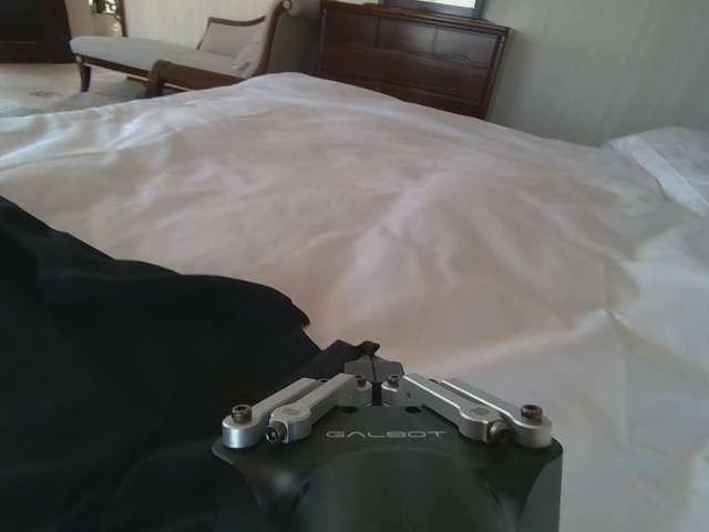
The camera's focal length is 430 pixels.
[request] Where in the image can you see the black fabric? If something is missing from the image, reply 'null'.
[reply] (134, 367)
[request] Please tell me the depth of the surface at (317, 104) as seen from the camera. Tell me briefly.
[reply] Looks like 102.4 cm.
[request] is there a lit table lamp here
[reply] No
